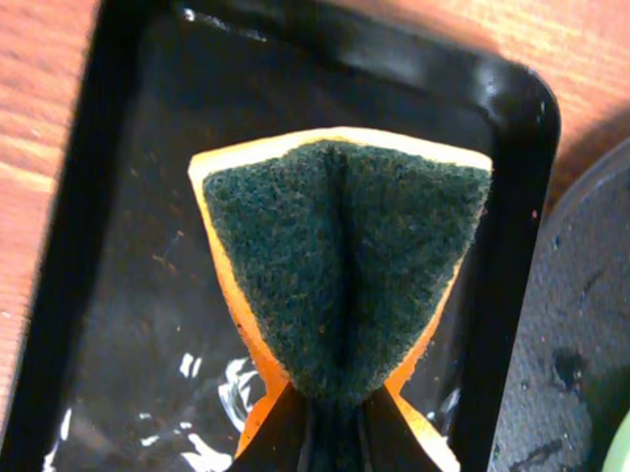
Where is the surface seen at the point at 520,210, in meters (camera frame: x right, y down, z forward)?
(0.093, -0.012, 0.188)

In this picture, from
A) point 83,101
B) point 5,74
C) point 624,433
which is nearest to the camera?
point 83,101

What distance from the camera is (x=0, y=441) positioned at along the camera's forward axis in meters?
0.151

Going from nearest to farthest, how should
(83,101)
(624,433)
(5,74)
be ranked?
1. (83,101)
2. (5,74)
3. (624,433)

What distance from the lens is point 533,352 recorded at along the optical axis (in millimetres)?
217

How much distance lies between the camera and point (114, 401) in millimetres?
188

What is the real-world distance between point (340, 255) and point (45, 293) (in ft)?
0.413

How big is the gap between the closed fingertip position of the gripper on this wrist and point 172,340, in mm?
117

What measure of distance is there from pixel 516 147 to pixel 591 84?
72 millimetres

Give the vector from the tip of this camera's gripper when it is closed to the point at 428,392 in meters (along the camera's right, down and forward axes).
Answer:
(0.053, 0.044, 0.112)

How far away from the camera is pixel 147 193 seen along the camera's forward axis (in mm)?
188

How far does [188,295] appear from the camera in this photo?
0.191 metres

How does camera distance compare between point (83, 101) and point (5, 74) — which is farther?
point (5, 74)

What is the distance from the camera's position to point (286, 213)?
8.1 centimetres

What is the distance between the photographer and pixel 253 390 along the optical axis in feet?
0.645

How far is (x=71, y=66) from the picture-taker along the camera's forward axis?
0.186 m

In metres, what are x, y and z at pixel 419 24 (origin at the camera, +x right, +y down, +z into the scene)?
(0.052, -0.105, 0.209)

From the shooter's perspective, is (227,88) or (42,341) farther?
(227,88)

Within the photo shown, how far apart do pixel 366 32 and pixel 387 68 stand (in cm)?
2.8

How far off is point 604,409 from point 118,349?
9.87 inches

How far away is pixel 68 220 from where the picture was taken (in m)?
0.164

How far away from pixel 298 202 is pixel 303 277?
0.014 meters

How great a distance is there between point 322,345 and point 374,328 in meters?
0.010

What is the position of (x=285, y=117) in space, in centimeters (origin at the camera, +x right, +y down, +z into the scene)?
(-1.3, -5.5, 19.7)

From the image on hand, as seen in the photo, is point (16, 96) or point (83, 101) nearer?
point (83, 101)

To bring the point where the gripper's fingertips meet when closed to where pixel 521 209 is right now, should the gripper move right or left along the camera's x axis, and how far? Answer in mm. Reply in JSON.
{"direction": "right", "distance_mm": 89}

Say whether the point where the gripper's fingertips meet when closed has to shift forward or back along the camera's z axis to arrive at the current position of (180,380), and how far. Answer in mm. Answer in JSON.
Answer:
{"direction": "forward", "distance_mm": 96}
